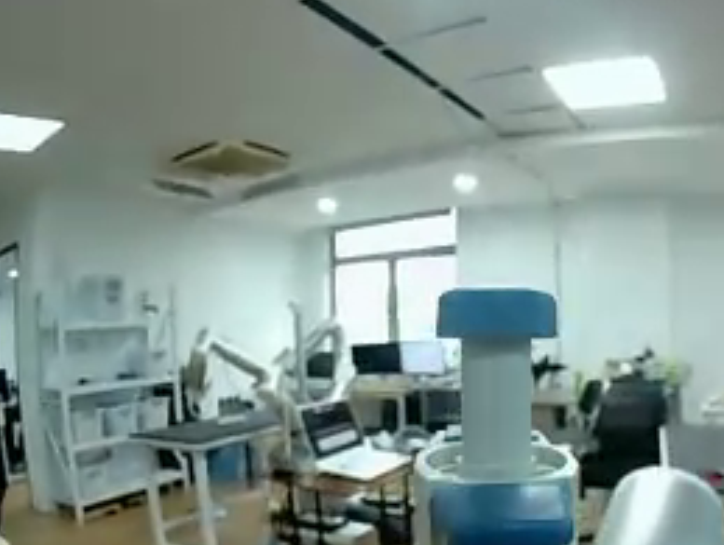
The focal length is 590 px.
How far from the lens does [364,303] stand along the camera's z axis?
640.2 centimetres

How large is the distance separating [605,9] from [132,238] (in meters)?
4.147

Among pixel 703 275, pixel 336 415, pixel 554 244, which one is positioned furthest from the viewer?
pixel 554 244

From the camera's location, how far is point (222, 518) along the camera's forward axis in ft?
12.766

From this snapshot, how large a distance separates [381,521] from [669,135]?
293.3 cm

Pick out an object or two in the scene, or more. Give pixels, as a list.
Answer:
- pipette (493, 515)

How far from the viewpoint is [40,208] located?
4.310 meters

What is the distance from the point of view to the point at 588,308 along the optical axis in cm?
511.7

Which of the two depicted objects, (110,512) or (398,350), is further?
(398,350)

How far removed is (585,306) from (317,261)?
306.5cm

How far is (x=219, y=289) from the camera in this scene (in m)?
5.798

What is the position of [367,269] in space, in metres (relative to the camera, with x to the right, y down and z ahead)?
(0.059, -0.030, 6.438)

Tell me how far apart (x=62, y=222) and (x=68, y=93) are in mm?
1902

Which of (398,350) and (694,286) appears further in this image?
(398,350)

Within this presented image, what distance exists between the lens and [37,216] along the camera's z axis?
4.282 metres

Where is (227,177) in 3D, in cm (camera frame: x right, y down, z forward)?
(-112.2, -80.5, 481.2)

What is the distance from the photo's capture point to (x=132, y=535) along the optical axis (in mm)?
3546

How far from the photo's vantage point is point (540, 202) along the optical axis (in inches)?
215.91
